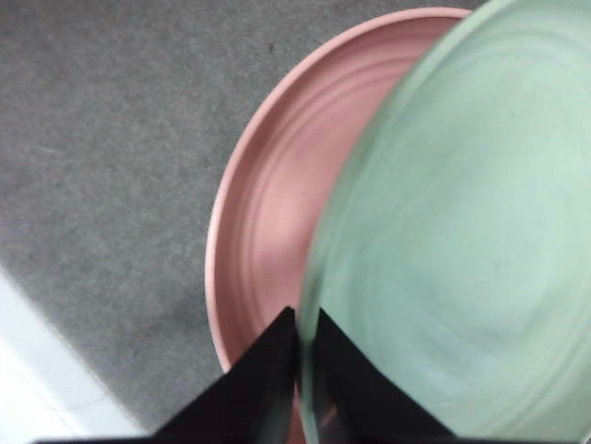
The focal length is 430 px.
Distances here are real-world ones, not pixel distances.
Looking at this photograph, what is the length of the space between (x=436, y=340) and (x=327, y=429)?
7.2cm

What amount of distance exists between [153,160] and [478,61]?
12.8 cm

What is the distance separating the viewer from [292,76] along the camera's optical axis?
0.558 ft

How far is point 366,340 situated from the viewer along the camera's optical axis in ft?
0.428

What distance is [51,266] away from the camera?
176 millimetres

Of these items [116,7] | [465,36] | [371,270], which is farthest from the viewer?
[116,7]

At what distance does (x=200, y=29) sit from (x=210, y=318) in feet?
0.394

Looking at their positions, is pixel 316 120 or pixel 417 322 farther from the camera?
pixel 316 120

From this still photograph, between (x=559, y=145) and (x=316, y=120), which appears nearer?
(x=559, y=145)

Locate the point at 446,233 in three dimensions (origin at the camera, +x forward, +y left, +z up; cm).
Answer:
(13.9, -4.9, -0.4)

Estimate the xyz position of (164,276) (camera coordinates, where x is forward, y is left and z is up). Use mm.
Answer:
(187, 57, -24)

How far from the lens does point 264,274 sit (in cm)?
18.6

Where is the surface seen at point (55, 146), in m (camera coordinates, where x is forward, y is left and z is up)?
(0.172, 0.095, 0.030)

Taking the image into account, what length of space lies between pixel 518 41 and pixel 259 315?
13.9 cm

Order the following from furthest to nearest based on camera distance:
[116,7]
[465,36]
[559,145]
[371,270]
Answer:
1. [116,7]
2. [559,145]
3. [371,270]
4. [465,36]

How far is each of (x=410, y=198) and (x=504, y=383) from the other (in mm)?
106

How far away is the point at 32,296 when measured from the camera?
175mm

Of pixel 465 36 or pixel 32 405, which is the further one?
pixel 32 405

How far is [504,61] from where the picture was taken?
0.124 m

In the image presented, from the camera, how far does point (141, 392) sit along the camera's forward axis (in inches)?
7.45

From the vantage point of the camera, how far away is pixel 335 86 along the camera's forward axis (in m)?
0.182

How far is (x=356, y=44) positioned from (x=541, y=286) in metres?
0.125

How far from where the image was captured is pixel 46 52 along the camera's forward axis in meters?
0.168
